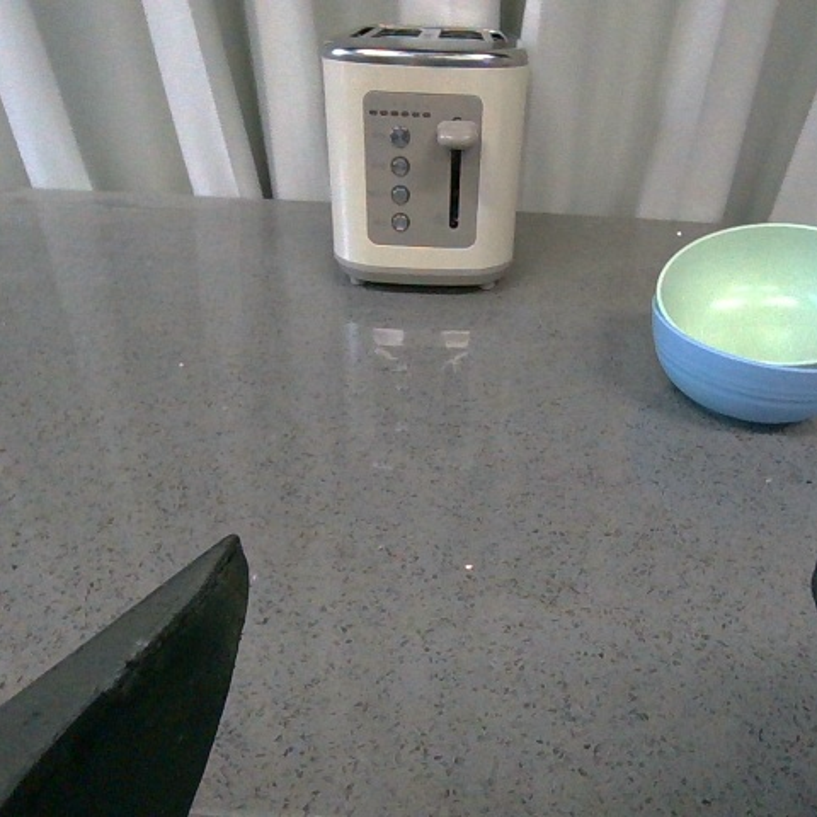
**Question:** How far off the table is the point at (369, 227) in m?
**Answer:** 0.061

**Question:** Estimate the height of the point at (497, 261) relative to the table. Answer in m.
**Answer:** 0.034

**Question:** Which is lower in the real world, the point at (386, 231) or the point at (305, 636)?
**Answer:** point at (305, 636)

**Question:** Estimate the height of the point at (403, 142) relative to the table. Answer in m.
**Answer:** 0.123

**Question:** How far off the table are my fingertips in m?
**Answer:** 0.143

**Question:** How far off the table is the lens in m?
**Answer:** 0.215

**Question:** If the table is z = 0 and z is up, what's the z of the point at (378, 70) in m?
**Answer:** 0.169

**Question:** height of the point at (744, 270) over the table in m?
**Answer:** 0.064

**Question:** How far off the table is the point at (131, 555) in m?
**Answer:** 0.000

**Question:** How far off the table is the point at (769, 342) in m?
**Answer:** 0.025

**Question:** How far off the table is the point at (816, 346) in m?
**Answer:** 0.033

